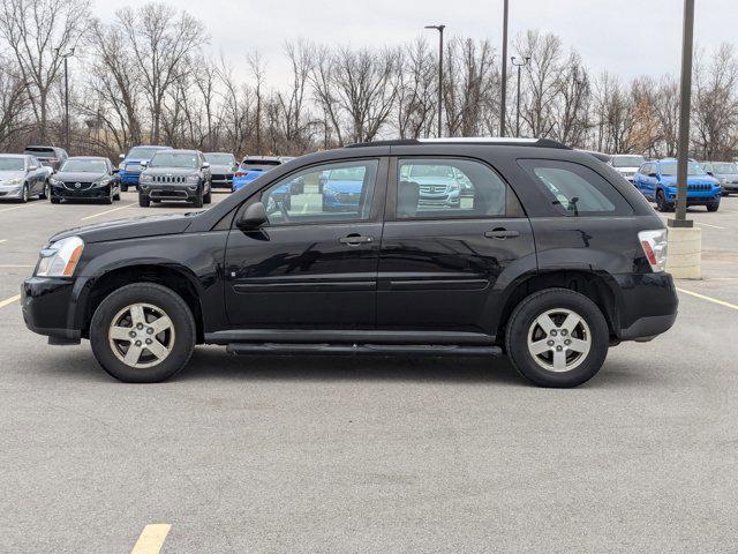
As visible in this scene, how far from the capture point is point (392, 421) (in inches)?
229

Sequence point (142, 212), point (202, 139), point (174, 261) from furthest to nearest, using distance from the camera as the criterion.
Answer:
point (202, 139) > point (142, 212) > point (174, 261)

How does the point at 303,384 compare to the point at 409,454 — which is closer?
the point at 409,454

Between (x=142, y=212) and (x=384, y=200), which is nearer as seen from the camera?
(x=384, y=200)

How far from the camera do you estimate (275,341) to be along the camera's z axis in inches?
269

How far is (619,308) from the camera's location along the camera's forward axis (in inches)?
268

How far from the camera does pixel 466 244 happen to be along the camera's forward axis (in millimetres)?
6730

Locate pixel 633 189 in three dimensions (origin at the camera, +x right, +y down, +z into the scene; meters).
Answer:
(1.89, -0.62, 7.07)

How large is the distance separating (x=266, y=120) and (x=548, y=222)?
216 ft

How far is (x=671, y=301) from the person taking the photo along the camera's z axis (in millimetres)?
6871

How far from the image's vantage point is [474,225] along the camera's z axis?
267 inches

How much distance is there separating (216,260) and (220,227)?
9.3 inches

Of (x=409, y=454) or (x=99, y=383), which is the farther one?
(x=99, y=383)

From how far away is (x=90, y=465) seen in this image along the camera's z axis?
4883mm

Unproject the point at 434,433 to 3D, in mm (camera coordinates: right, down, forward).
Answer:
(366, 878, 5562)

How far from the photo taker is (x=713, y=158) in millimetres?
67875

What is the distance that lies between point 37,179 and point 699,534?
98.2 feet

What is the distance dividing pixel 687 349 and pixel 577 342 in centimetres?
204

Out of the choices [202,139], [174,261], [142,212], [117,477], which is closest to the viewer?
[117,477]

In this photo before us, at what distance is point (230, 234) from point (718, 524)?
385cm

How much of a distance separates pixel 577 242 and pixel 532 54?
70.7 m

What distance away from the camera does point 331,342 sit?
681 centimetres

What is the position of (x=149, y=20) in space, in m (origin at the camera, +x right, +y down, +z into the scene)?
(-16.60, -19.39, 74.81)
